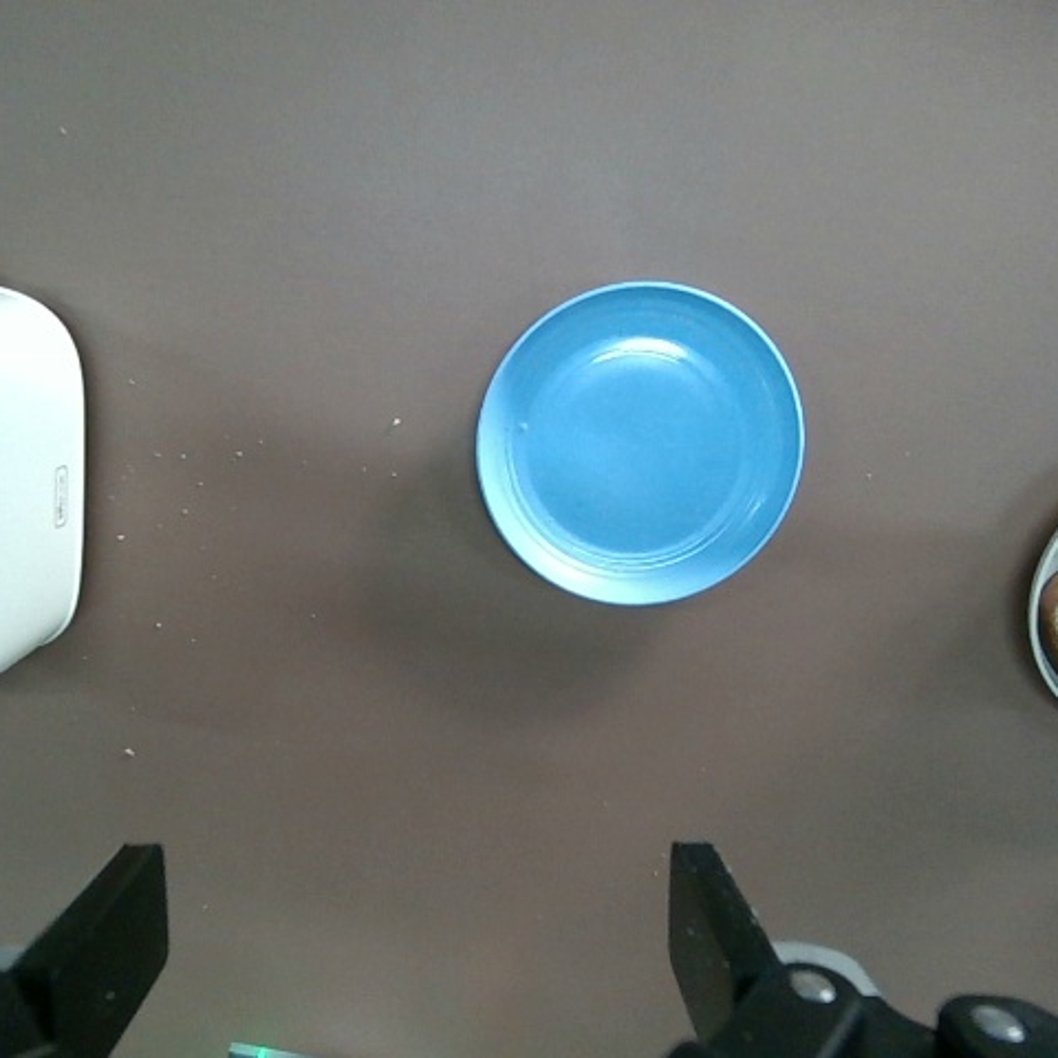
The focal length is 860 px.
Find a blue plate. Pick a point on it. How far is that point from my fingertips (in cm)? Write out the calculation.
Where the fingertips would meet: pixel (421, 861), depth ≈ 16.4 cm
Blue plate: pixel (640, 428), depth ≈ 53.6 cm
Forward = object depth - fingertip depth = 53.6 - 16.4 = 37.2 cm
Right of the fingertips ≈ 11.4 cm
Down from the fingertips ≈ -13.1 cm
Total distance = √(forward² + right² + down²) = √(37.2² + 11.4² + (-13.1)²) = 41.1 cm
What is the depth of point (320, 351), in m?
0.533
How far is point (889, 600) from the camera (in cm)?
56.8
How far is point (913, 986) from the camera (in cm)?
64.4
